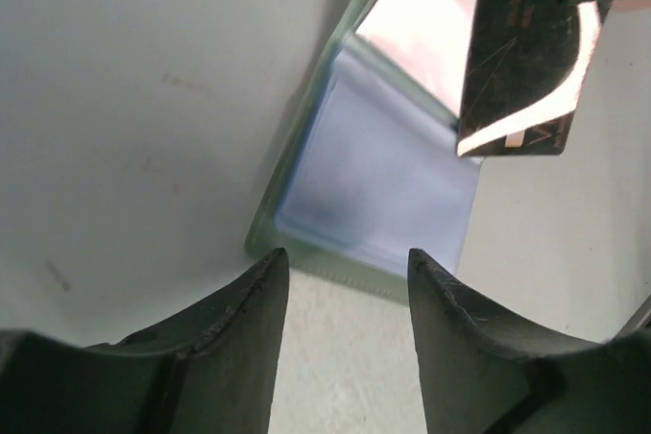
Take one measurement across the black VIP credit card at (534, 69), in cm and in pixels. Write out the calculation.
True size ~ 5.3 cm
Edges: (468, 59), (584, 77)
Size in the image = sqrt((584 - 468)**2 + (77 - 59)**2) = 117 px
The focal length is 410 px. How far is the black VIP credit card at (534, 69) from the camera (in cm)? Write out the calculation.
Distance from the camera = focal length * true size / size in the image = 410 * 5.3 / 117 = 18.6 cm
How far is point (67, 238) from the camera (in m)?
0.117
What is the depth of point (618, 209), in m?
0.313
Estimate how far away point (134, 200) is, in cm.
12.5
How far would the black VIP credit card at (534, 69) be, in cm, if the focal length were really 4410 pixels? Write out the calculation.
Distance from the camera = focal length * true size / size in the image = 4410 * 5.3 / 117 = 199.8 cm
